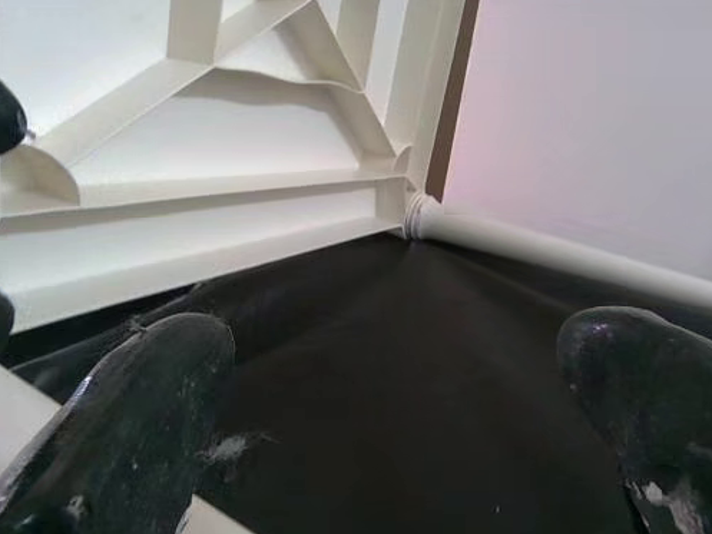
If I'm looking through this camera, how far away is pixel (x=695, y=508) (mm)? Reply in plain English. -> 68 millimeters, roughly.
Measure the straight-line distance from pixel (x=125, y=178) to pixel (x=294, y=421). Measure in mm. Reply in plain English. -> Best guess: 142 millimeters.
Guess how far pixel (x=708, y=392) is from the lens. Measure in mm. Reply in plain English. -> Pixel (x=708, y=392) sits about 69 millimeters away.
